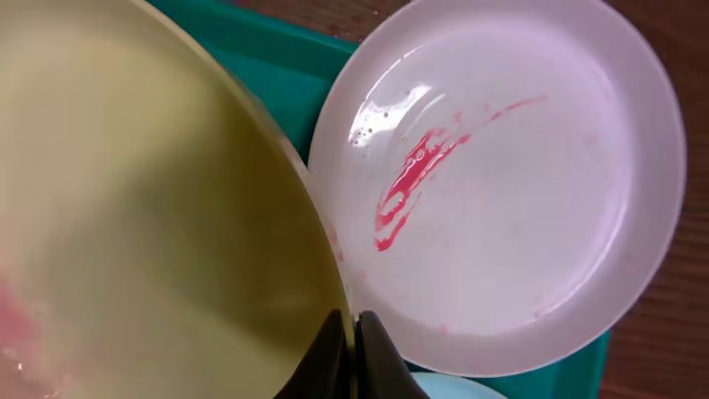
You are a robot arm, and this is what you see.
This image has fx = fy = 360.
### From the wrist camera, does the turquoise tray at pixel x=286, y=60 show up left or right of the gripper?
left

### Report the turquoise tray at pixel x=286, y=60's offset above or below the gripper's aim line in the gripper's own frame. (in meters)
0.060 up

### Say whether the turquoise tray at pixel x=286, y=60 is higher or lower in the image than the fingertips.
higher

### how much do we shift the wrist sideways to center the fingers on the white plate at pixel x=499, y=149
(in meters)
0.073 to the right

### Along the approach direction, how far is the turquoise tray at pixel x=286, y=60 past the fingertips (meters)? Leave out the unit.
0.110

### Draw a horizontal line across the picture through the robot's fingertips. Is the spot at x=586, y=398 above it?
no

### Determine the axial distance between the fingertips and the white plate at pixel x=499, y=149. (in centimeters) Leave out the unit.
10.1

